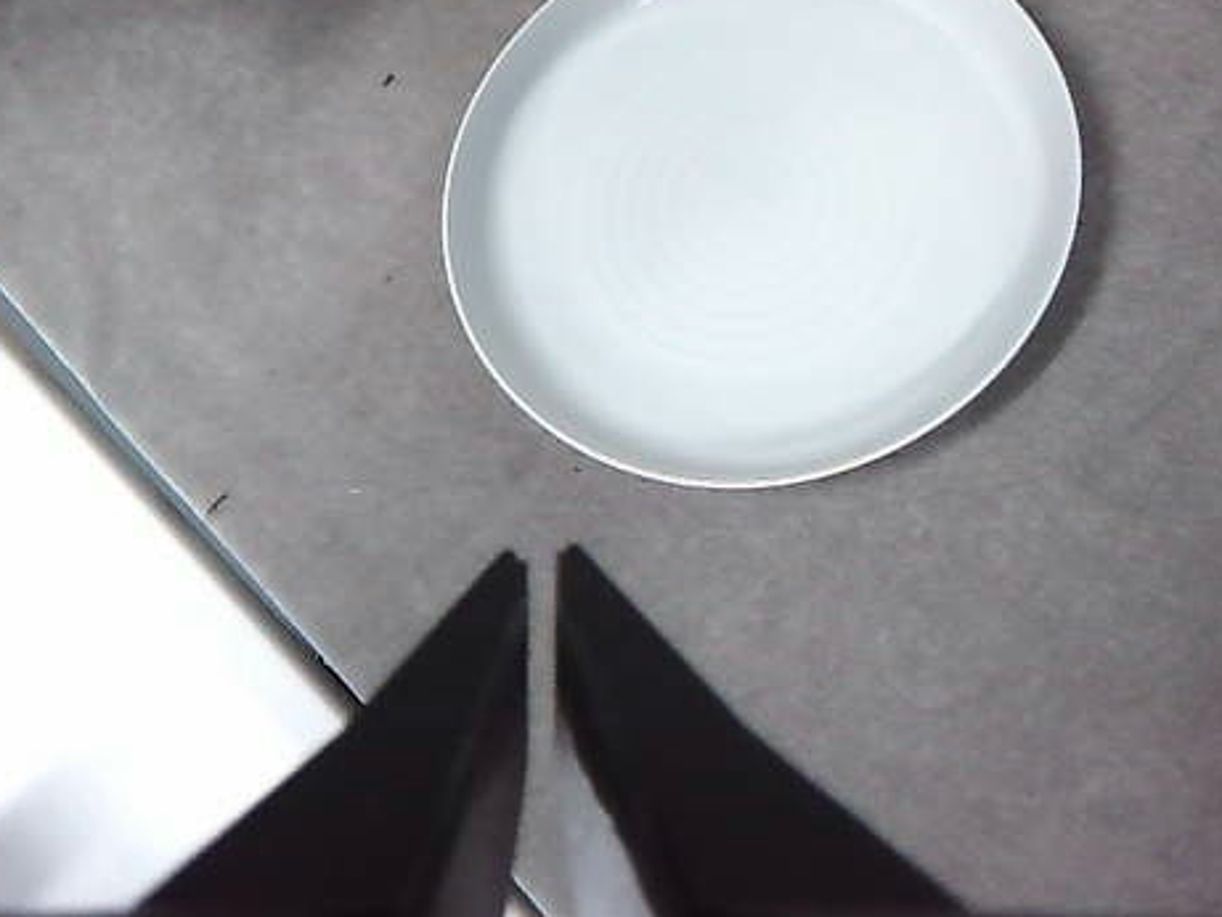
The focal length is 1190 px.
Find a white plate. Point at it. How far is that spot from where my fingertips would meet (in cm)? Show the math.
Where the fingertips would meet: at (544, 588), depth ≈ 12.3 cm
White plate: at (764, 184), depth ≈ 36.5 cm
Ahead = object depth - fingertip depth = 36.5 - 12.3 = 24.2 cm
Right of the fingertips ≈ 6.9 cm
Down from the fingertips ≈ -6.5 cm
Straight-line distance = √(ahead² + right² + down²) = √(24.2² + 6.9² + (-6.5)²) = 26.0 cm
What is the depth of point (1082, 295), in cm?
32.7
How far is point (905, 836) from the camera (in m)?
0.298
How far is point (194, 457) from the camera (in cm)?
39.9
